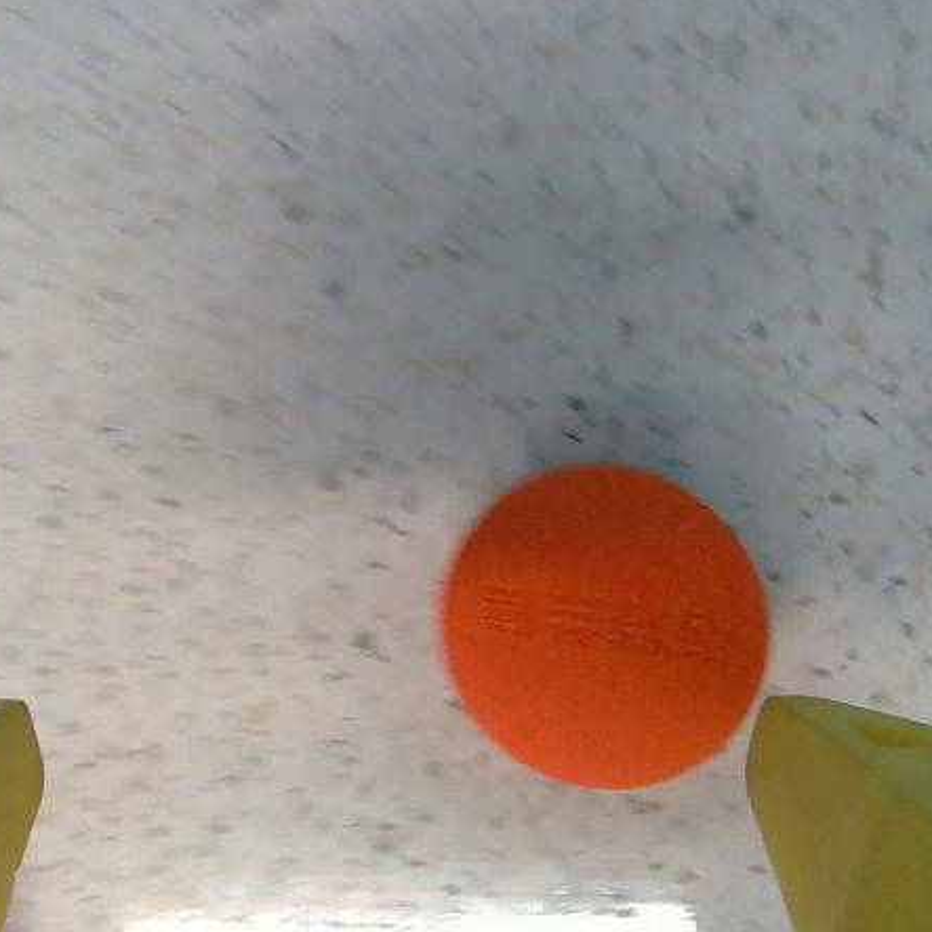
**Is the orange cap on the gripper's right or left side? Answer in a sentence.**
To reach the orange cap, the hand has to go right.

